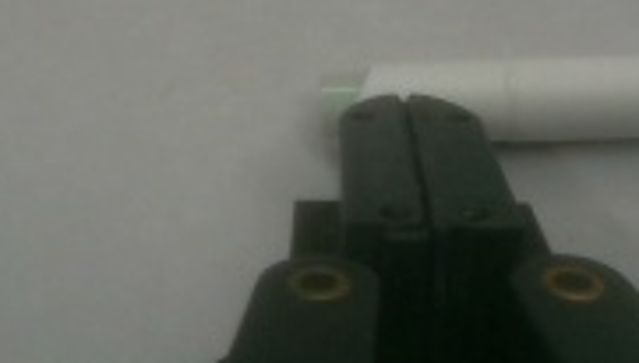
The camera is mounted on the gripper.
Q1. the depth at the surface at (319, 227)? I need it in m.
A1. 0.085 metres

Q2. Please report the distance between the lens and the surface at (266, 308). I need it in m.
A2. 0.068 metres

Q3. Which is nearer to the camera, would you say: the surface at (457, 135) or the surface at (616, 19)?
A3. the surface at (457, 135)

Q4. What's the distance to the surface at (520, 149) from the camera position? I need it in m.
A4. 0.125 metres

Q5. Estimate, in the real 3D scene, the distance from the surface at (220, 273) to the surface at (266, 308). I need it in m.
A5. 0.056 metres

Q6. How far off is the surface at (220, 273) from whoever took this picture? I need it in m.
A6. 0.123 metres

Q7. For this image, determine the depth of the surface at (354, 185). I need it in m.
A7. 0.082 metres

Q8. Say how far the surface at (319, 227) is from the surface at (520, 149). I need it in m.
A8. 0.053 metres

